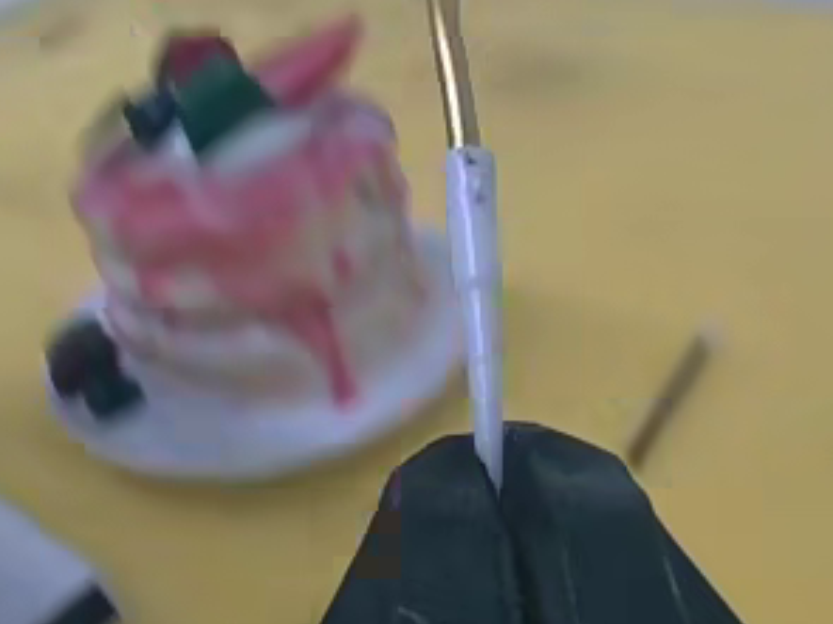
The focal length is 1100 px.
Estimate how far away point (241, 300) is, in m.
0.260
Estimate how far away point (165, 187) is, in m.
0.248
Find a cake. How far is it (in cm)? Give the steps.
Location: (241, 196)
Opposite edges: (199, 34), (291, 401)
Size in pixels = √((291 − 199)² + (401 − 34)²) = 378 px
Real size ≈ 9.0 cm
Depth = focal length × real size ÷ size in pixels = 1100 × 9.0 ÷ 378 = 26.2 cm
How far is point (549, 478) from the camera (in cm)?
8.1
